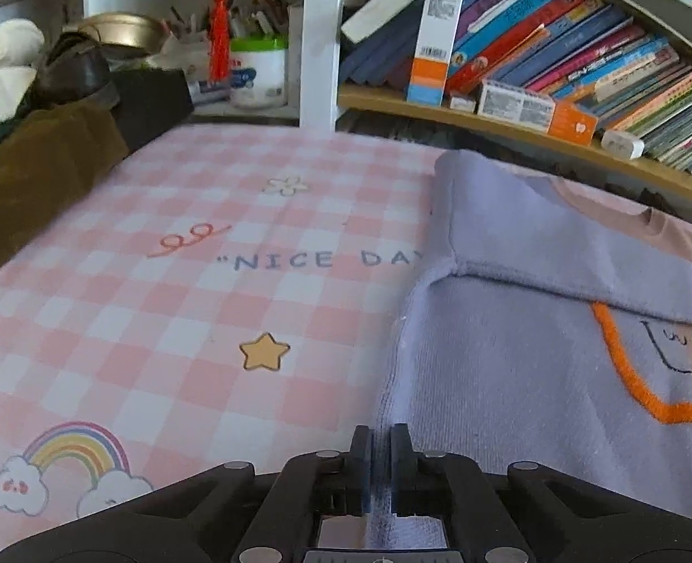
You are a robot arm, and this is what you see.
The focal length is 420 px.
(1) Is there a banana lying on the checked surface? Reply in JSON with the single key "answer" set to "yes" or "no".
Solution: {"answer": "no"}
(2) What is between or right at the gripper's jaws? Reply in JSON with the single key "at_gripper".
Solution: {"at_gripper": "edge of the purple garment"}
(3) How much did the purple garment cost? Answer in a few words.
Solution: Can't tell from the photo.
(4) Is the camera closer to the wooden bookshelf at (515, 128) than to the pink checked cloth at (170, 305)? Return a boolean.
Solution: false
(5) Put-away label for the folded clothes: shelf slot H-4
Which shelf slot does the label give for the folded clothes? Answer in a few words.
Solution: Slot H-4
